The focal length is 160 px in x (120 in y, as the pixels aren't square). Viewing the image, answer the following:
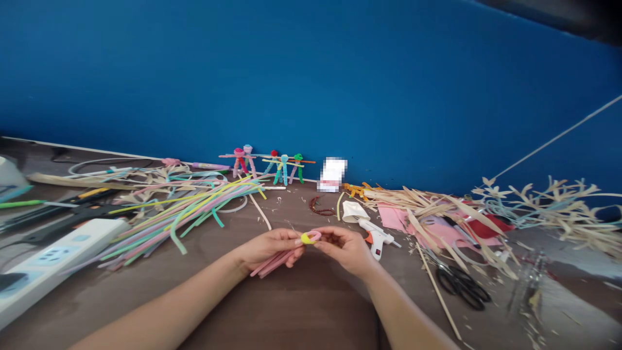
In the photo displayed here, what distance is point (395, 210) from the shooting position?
0.514 metres

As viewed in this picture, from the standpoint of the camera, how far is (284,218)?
40.6 centimetres

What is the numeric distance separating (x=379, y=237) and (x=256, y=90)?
1529 millimetres

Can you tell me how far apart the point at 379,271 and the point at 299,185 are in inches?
14.46

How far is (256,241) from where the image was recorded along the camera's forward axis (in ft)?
0.860

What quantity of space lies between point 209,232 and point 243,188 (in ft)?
0.480

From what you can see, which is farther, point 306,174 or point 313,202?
point 306,174

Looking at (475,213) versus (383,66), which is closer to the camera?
(475,213)

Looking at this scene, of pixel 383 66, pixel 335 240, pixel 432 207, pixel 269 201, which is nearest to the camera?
pixel 335 240

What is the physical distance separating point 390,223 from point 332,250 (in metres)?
0.284

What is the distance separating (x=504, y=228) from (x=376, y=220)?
1.126ft

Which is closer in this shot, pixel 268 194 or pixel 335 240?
pixel 335 240

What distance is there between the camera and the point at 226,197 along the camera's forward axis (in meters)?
0.395

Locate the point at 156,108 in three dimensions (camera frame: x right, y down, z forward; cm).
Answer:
(-143.6, -76.4, 139.8)

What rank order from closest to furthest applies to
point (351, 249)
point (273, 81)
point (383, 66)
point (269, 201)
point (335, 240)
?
point (351, 249) < point (335, 240) < point (269, 201) < point (383, 66) < point (273, 81)

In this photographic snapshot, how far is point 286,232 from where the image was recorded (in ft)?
0.927

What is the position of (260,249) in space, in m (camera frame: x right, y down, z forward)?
(-0.091, 0.159, 0.246)

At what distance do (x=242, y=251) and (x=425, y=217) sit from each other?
0.540 metres

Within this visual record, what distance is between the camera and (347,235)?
266 millimetres

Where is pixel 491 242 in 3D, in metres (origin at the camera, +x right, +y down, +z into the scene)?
(0.528, 0.282, 0.480)

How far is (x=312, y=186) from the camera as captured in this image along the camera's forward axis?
21.74 inches

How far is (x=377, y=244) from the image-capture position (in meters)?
0.373

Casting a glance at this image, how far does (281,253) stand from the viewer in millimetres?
273
